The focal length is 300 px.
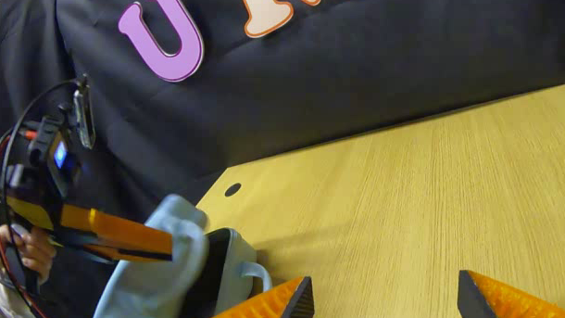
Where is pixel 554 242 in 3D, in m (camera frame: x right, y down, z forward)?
(0.299, 0.117, 0.221)

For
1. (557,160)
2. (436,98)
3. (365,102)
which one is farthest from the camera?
(365,102)

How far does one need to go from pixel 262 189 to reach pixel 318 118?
23.6 cm

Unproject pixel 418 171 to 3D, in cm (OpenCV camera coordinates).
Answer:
(23.5, 2.5, 47.9)

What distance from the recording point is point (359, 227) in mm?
449

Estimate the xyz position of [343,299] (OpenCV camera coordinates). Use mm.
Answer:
(67, 212, 350)

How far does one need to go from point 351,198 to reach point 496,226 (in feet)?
0.87

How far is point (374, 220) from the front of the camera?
0.44m

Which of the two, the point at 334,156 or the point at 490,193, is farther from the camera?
the point at 334,156

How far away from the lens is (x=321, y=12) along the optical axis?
544 mm

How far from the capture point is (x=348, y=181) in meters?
0.57

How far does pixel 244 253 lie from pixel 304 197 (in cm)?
19.4

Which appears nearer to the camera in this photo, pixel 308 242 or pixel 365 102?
pixel 308 242

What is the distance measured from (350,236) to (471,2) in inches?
21.34

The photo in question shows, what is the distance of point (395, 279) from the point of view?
0.33m

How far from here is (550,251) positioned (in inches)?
8.56

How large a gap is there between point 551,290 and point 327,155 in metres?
0.56

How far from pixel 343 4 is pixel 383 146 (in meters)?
0.35

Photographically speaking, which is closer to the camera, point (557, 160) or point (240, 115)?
point (557, 160)

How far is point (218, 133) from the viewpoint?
842 millimetres

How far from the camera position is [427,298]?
0.28 metres

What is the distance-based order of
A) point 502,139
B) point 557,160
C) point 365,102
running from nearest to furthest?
1. point 557,160
2. point 502,139
3. point 365,102

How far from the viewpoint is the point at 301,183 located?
2.151ft
